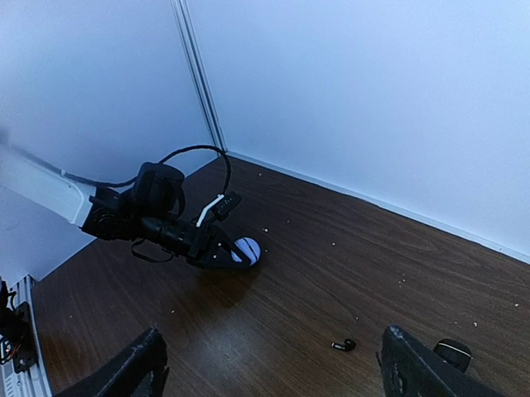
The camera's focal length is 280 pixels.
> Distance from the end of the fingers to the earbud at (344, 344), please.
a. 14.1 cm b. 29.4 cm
b
